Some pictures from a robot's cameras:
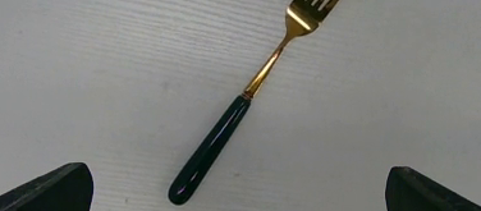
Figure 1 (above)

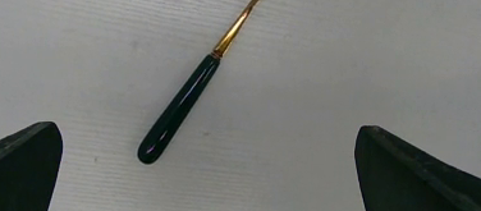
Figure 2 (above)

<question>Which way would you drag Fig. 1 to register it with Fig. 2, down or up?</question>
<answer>Up</answer>
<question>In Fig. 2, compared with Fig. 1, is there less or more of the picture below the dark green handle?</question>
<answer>More</answer>
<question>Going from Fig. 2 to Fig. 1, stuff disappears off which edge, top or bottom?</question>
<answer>Bottom</answer>
